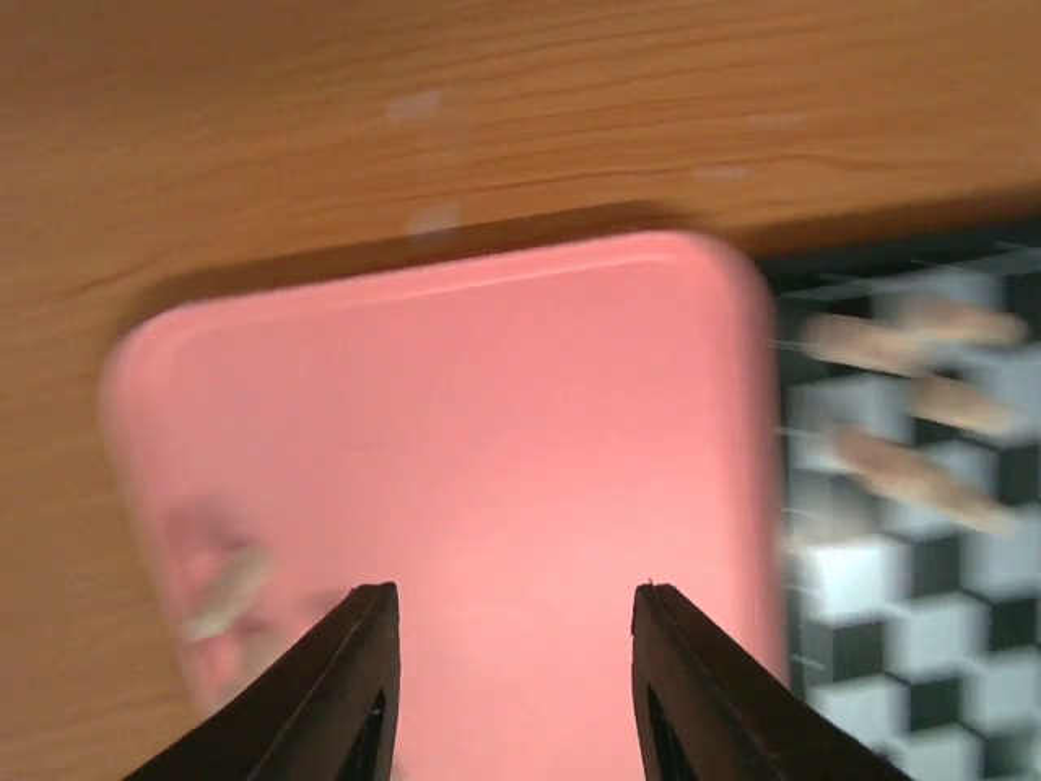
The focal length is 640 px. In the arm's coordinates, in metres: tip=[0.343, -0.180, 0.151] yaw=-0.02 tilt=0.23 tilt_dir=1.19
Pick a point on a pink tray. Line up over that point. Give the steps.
Pink tray: at (522, 435)
Going straight down, the gripper lands at: (488, 409)
Gap right in the picture ≈ 0.012 m
Gap up in the picture ≈ -0.010 m
Picture right, in the arm's axes = (cos(yaw), sin(yaw)) = (cos(-0.02), sin(-0.02)) = (1.000, -0.020)
Picture up, in the arm's axes = (-sin(yaw), cos(yaw)) = (0.020, 1.000)
Move = gap right * picture right + gap up * picture up = 0.012 * (1.000, -0.020) + (-0.010) * (0.020, 1.000) = (0.012, -0.010) m
Target = tip + move = (0.343, -0.180) + (0.012, -0.010) = (0.355, -0.190) m
Distance to move = sqrt(0.012^2 + (-0.010)^2) = 0.016 m
Already lined up (within 0.02 m)? 0.016 < 0.02, so yes
